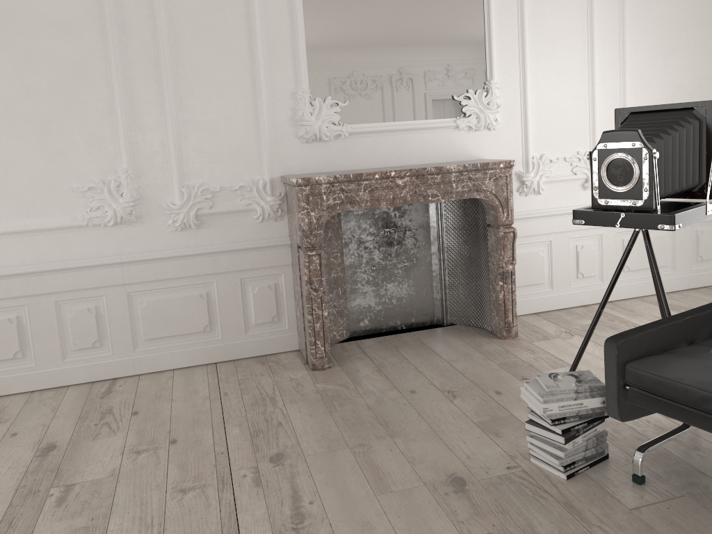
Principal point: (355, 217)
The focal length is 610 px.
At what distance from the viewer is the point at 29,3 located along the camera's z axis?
146 inches

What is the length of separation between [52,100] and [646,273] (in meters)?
4.63

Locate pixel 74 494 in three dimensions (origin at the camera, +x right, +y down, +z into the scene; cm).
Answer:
(-123, 121, 268)

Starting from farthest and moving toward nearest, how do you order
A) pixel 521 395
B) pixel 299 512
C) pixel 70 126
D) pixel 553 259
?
pixel 553 259
pixel 70 126
pixel 521 395
pixel 299 512

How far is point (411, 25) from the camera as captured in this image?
4345mm

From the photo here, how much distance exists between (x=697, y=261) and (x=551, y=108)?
6.31 feet

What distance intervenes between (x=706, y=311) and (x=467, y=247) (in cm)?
196

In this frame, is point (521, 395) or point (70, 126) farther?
point (70, 126)

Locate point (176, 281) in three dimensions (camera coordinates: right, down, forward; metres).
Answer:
(-1.19, 0.42, 4.09)

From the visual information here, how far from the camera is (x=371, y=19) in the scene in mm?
4265

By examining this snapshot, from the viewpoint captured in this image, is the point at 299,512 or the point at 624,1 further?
the point at 624,1

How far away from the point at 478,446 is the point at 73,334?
8.64 ft

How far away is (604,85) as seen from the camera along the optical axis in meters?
4.80

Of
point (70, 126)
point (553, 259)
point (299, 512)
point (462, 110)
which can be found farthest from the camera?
point (553, 259)

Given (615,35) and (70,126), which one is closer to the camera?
(70,126)

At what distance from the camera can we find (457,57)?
14.6 ft

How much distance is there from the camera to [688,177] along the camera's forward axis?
10.1 feet

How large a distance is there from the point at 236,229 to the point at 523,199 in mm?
2180

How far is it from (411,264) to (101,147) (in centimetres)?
231

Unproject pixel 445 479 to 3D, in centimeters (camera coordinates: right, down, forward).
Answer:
(38, 111, 260)

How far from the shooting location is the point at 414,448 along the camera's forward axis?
2.88 m

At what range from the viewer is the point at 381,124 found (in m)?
4.35

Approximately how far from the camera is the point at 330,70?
4.23 metres
